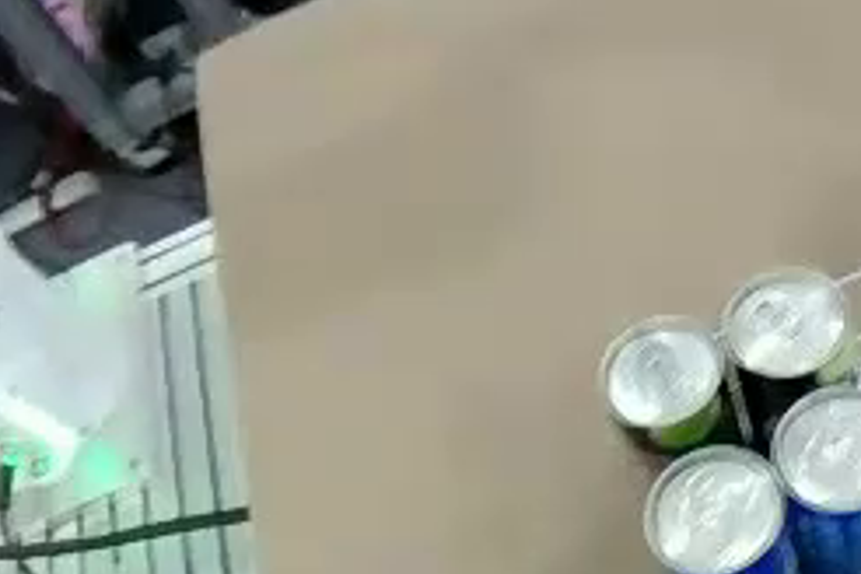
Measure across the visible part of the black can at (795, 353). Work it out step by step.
Actual size ≈ 5.0 cm
Endpoints: (734, 369), (853, 339)
Size in the image = √((853 - 734)² + (369 - 339)²) = 123 px
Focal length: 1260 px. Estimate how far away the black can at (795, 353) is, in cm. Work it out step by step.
Distance = focal length × actual size / size in the image = 1260 × 5.0 / 123 = 51.2 cm
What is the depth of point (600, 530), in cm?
63.6
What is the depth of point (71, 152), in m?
2.228
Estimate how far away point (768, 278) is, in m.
0.524
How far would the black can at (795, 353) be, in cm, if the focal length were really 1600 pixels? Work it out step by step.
Distance = focal length × actual size / size in the image = 1600 × 5.0 / 123 = 65.0 cm
